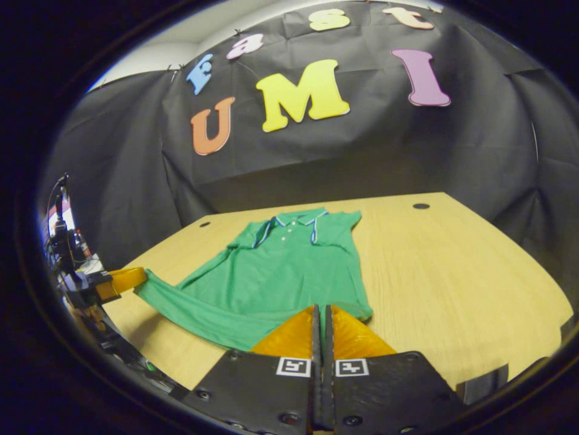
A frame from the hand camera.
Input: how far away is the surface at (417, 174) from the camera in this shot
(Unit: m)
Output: 0.539 metres.
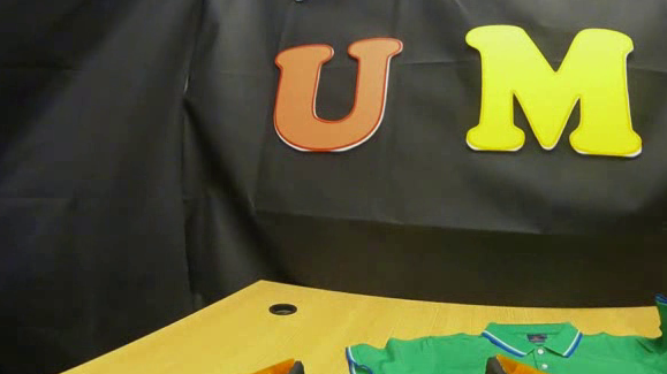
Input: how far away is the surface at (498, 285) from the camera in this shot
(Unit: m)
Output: 0.604 metres.
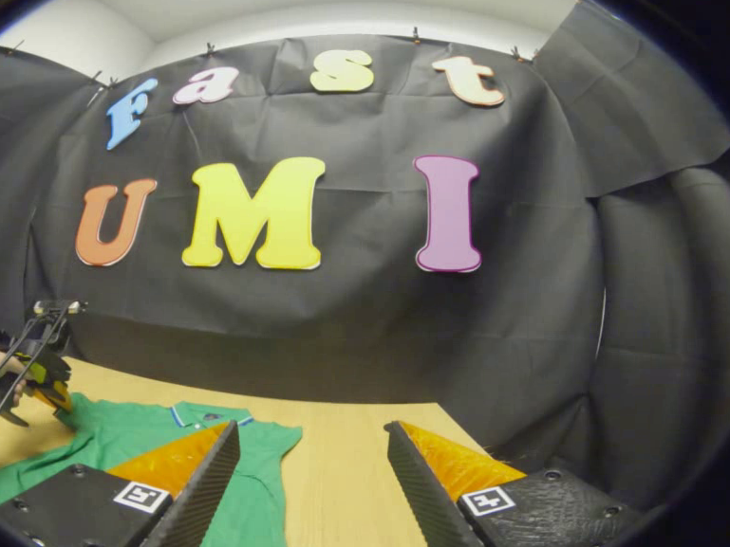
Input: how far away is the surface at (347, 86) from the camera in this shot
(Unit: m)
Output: 0.776 metres.
